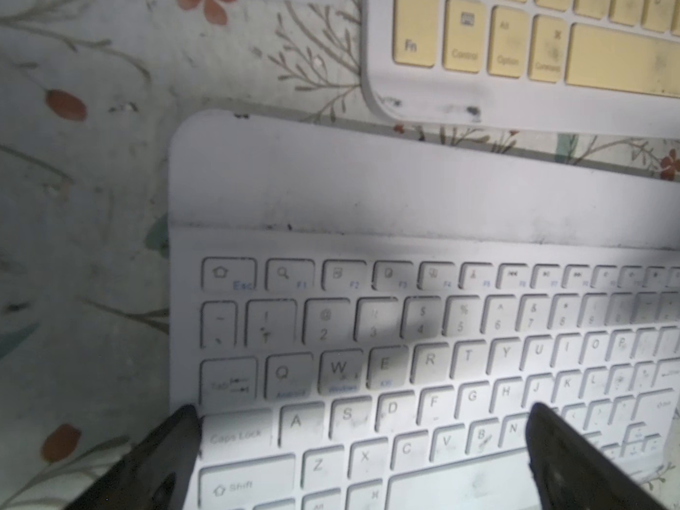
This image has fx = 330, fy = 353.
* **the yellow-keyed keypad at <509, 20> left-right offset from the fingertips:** right by 4.7 cm
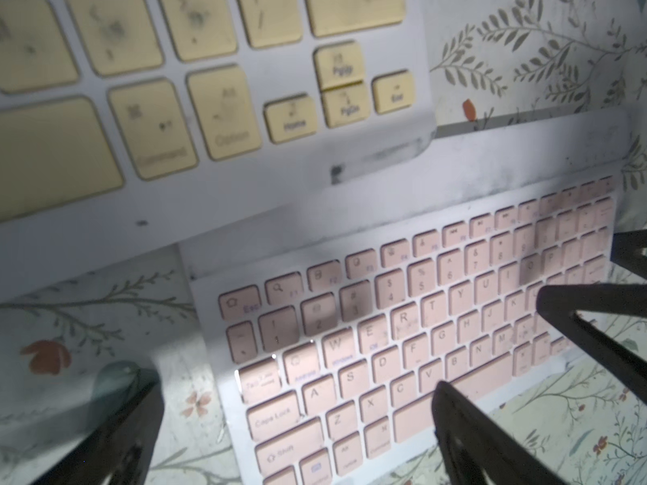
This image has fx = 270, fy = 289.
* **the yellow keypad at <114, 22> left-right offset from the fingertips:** left by 3.7 cm
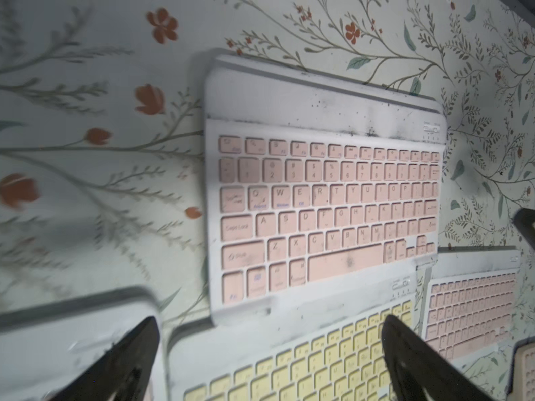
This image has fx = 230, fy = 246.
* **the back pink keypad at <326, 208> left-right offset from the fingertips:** right by 4.6 cm
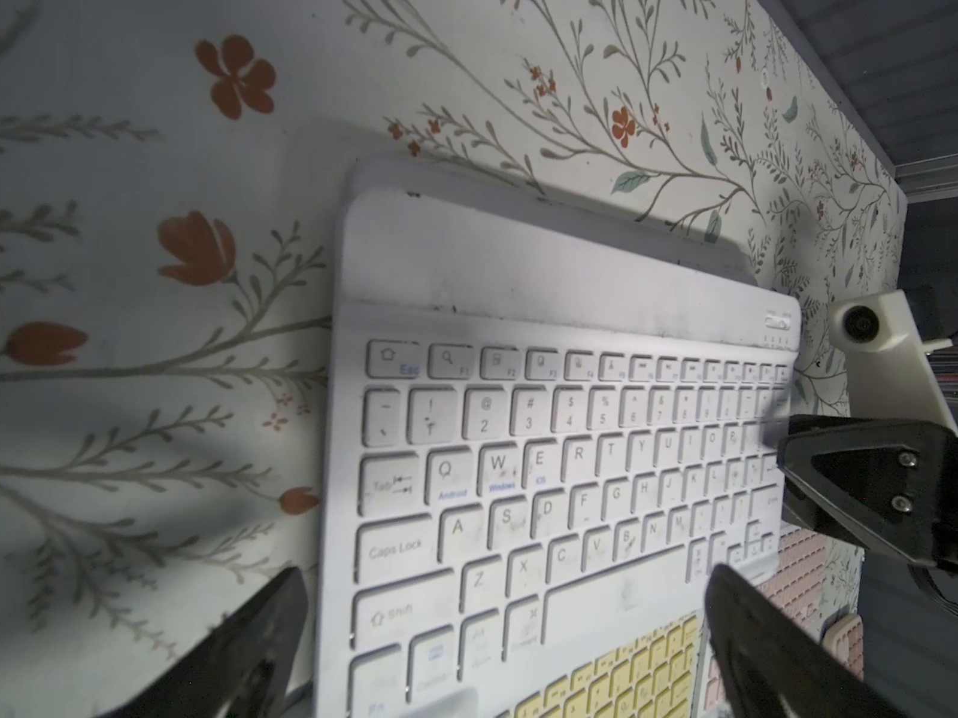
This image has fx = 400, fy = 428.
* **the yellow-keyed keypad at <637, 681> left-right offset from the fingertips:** right by 7.6 cm
